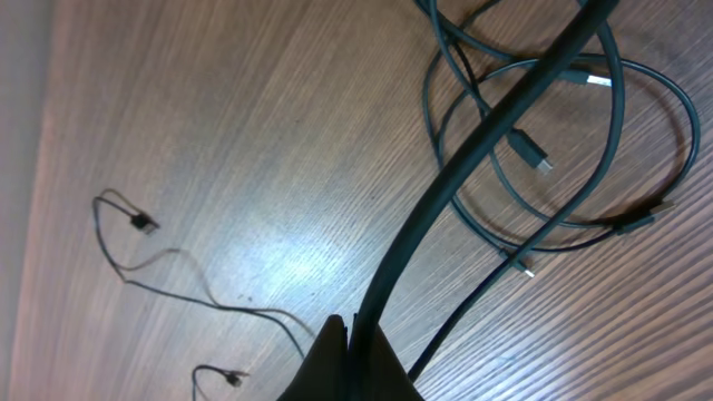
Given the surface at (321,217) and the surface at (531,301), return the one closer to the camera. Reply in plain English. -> The surface at (531,301) is nearer the lens.
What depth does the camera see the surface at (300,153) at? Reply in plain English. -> It's 0.311 metres away.
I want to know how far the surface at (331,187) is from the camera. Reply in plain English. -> I'd estimate 0.310 metres.
